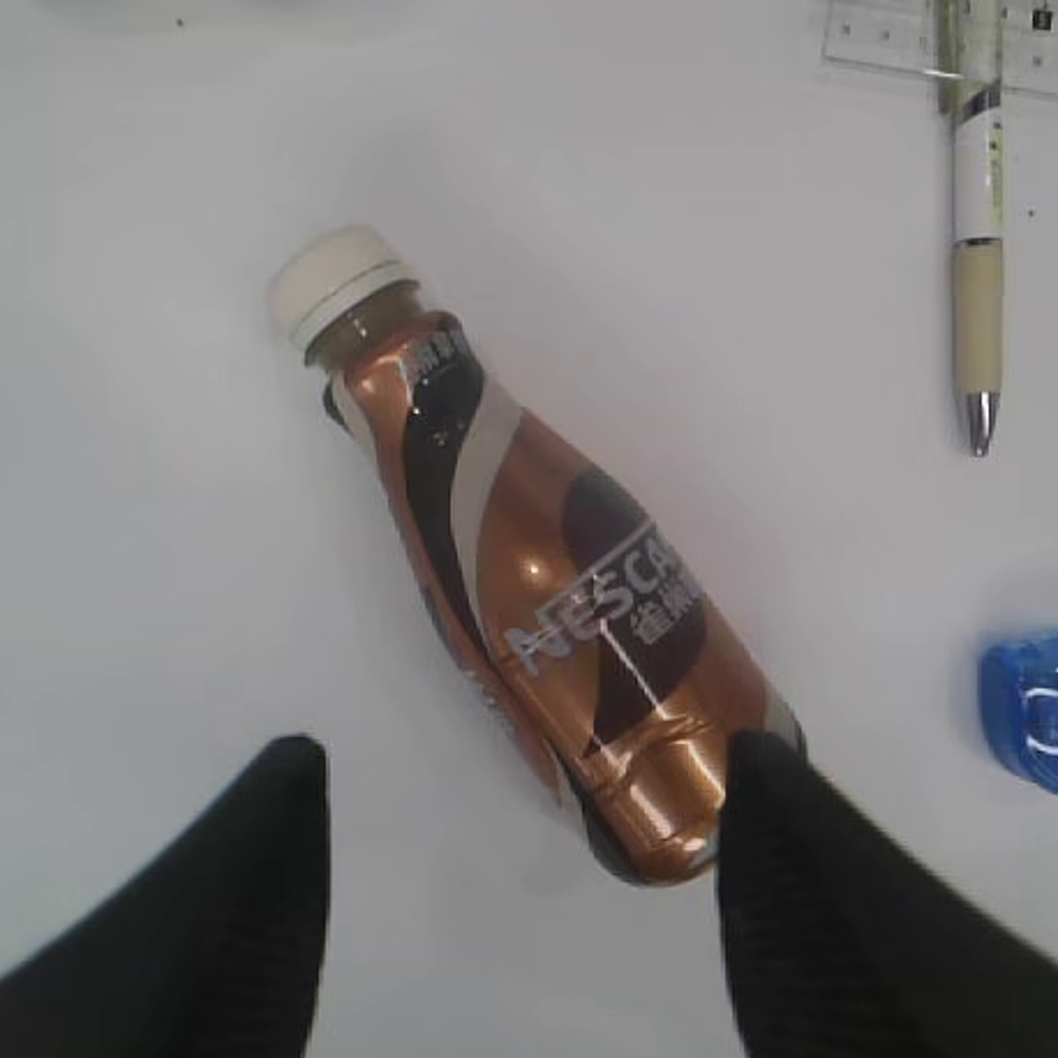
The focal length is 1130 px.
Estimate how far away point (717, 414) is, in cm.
29.8
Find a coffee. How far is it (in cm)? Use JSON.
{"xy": [534, 599], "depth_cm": 24.3}
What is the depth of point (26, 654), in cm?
29.3
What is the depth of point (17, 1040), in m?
0.068
